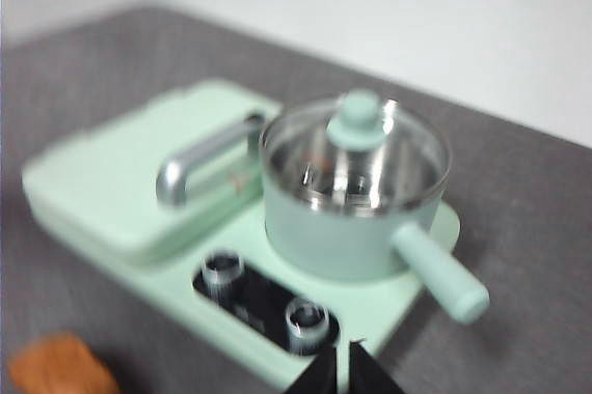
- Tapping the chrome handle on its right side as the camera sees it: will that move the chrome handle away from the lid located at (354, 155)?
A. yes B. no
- A
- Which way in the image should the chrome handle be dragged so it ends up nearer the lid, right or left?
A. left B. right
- B
